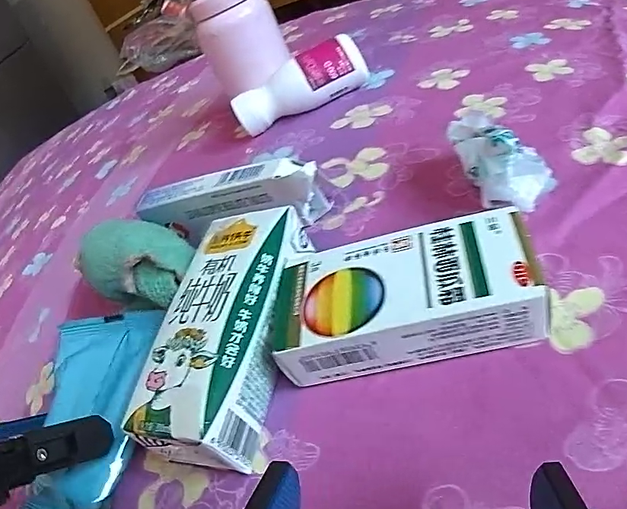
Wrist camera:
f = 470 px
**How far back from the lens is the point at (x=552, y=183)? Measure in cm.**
About 21.7 centimeters

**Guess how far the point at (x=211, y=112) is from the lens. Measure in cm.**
About 50.6 centimeters

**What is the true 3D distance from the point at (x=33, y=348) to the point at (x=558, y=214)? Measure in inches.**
About 15.1 inches

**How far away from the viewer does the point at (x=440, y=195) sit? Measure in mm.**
About 243 millimeters

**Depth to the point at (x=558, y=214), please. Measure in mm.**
About 201 millimeters

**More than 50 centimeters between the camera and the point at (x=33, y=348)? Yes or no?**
No

